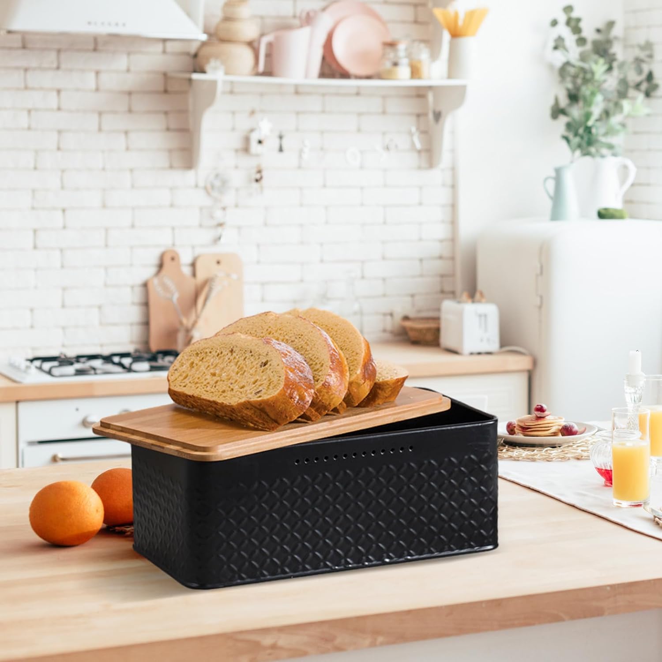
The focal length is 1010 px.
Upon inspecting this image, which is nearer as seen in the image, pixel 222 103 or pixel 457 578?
pixel 457 578

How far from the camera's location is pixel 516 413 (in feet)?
12.0

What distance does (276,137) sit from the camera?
393 centimetres

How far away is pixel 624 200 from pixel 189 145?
187cm

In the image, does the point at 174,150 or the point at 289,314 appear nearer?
the point at 289,314

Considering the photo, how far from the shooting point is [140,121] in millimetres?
3775

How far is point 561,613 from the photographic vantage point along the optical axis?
128cm

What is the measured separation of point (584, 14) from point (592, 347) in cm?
150

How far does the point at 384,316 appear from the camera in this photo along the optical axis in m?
4.14

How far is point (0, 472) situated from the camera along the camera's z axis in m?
1.94

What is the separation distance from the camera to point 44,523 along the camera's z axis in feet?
4.81

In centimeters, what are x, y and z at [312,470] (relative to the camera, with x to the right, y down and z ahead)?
(-2, 19, 134)

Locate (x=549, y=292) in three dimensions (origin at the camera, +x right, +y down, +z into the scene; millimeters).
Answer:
(770, -135, 3559)

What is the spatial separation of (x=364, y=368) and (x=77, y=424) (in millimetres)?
2041

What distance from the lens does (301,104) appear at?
12.9 feet

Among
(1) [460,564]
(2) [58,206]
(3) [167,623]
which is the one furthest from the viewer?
(2) [58,206]

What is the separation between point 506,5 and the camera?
4.09 m

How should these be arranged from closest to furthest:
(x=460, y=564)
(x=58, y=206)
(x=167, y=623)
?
(x=167, y=623), (x=460, y=564), (x=58, y=206)

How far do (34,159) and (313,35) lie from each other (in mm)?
1123

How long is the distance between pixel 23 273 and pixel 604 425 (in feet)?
7.48

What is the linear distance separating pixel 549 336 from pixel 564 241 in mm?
341

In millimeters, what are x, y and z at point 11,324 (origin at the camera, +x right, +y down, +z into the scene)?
(-1177, -25, 3721)

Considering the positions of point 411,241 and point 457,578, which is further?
point 411,241
